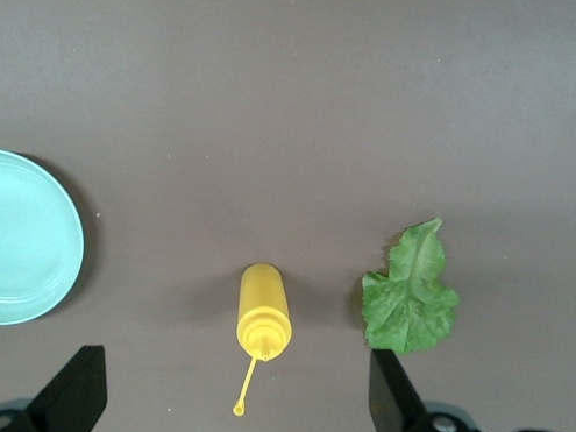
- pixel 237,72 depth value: 483 millimeters.
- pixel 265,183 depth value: 511 millimeters.
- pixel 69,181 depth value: 494 millimeters.
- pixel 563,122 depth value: 521 millimeters.
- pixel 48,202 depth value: 490 millimeters.
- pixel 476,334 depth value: 569 millimeters.
